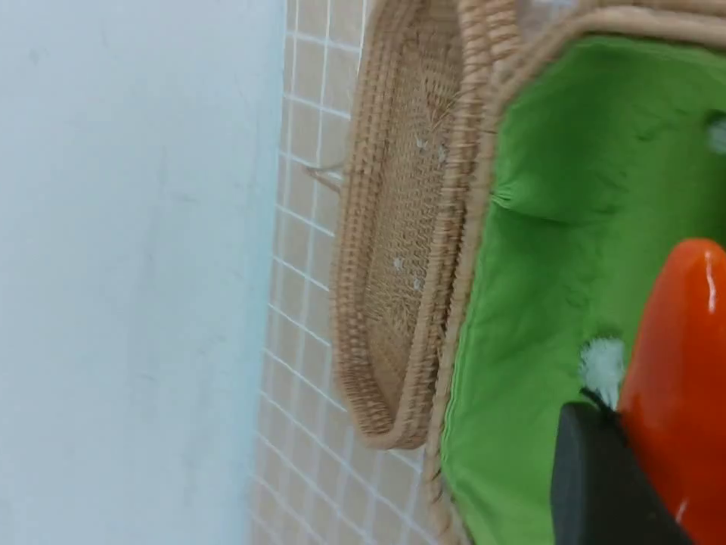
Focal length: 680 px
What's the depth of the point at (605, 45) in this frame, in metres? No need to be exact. 0.21 metres
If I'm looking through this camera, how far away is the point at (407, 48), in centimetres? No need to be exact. 39 centimetres
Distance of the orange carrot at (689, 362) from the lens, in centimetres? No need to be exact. 9 centimetres
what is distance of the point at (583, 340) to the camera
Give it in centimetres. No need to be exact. 34 centimetres
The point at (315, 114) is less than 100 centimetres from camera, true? yes
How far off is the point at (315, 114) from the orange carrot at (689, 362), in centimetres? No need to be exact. 48 centimetres
